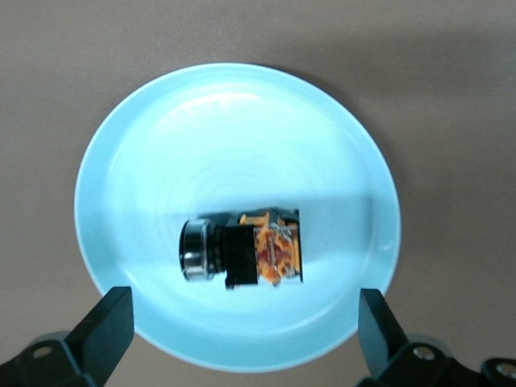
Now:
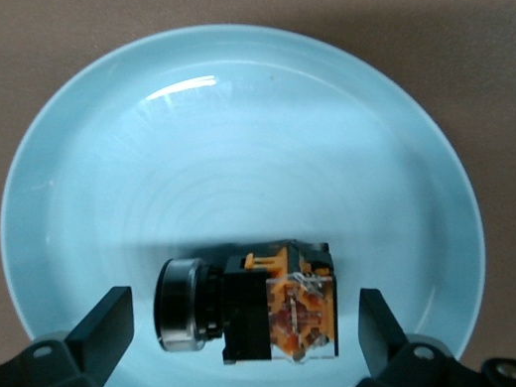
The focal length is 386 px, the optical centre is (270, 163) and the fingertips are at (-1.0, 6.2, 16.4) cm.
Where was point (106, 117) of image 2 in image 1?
[146, 123]
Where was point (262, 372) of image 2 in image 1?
[252, 294]
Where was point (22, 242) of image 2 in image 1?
[88, 212]
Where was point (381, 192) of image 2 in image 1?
[333, 172]
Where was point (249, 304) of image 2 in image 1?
[243, 246]
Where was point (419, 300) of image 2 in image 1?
[360, 245]
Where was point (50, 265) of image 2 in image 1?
[105, 226]
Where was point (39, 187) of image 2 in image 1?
[99, 171]
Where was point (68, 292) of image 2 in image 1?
[117, 246]
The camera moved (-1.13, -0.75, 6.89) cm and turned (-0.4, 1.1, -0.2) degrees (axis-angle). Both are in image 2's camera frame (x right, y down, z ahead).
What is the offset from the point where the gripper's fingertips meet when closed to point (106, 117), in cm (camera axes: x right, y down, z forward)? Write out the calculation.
In image 1: (146, 123)
Lens distortion: small
Corrected for the turn = (146, 123) rotated by (0.4, -1.1, 0.2) degrees = (138, 120)
Disparity in x = 138 - 106 = 32 px
Pixels from centre = 138 - 270 = -132 px
Depth = (focal length * move right - pixels from centre * move ahead) / disparity = (386 * (-1.13) - (-132) * 6.89) / 32 = (-436.18 - (-909.48)) / 32 = 473.3 / 32 = 14.8 cm
Right of the camera = (x - centre x) * depth / focal length = (106 - 270) * 14.8 / 386 = -6.3 cm
Down from the camera = (y - centre y) * depth / focal length = (117 - 163) * 14.8 / 386 = -1.8 cm
From the fingertips = (right, down, depth) - fingertips = (-6.3, -1.8, 14.8) - (-1.0, 6.2, 16.4) = (-5.3, -8.0, -1.6) cm
Would the fingertips close on that exact spot? no
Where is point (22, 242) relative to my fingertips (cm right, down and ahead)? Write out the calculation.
In image 1: (88, 212)
Lens distortion: small
Corrected for the turn = (88, 212) rotated by (0.4, -1.1, 0.2) degrees = (79, 209)
Disparity in x = 79 - 22 = 57 px
Pixels from centre = 79 - 270 = -191 px
Depth = (focal length * move right - pixels from centre * move ahead) / disparity = (386 * (-1.13) - (-191) * 6.89) / 57 = (-436.18 - (-1315.99)) / 57 = 879.81 / 57 = 15.4 cm
Right of the camera = (x - centre x) * depth / focal length = (22 - 270) * 15.4 / 386 = -9.9 cm
Down from the camera = (y - centre y) * depth / focal length = (242 - 163) * 15.4 / 386 = 3.2 cm
From the fingertips = (right, down, depth) - fingertips = (-9.9, 3.2, 15.4) - (-1.0, 6.2, 16.4) = (-8.9, -3.0, -1.0) cm
Would the fingertips close on that exact spot? no
